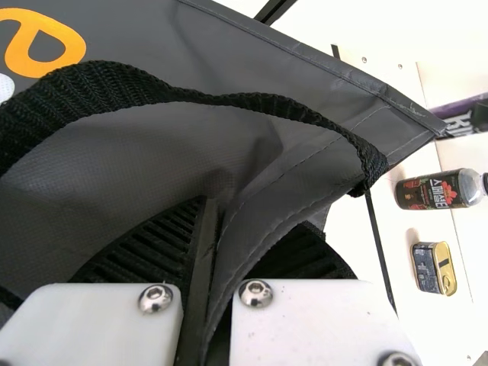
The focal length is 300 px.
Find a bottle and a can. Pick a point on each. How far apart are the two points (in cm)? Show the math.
Bottle: pixel (460, 188), depth ≈ 49.6 cm
Can: pixel (431, 257), depth ≈ 55.7 cm
Offset across the image ≈ 13.2 cm
Depth offset = 55.7 - 49.6 = 6.1 cm
Distance = sqrt(offset across the image^2 + depth offset^2) = sqrt(13.2^2 + 6.1^2) = 14.5 cm
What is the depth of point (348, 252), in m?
0.489
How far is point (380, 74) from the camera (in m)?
0.627
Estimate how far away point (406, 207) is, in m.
0.581
